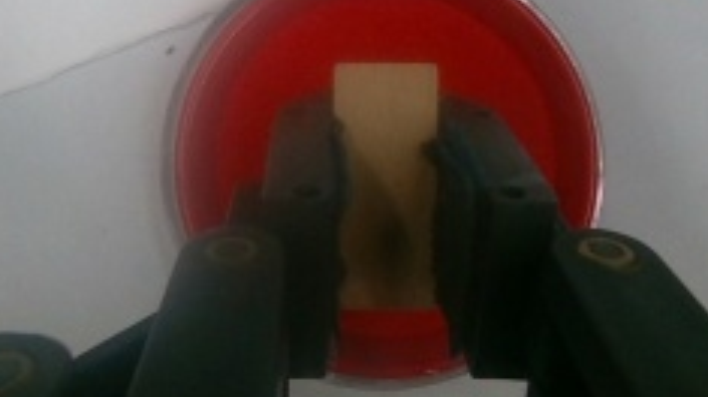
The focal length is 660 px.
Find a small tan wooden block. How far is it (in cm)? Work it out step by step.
Location: (384, 94)
Opposite edges: (387, 64), (387, 305)
Size in pixels = 305 − 64 = 241 px
Real size ≈ 3.6 cm
Distance = focal length × real size / size in pixels = 660 × 3.6 / 241 = 9.9 cm
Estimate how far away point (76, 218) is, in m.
0.123
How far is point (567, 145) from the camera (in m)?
0.118
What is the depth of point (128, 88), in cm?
12.5
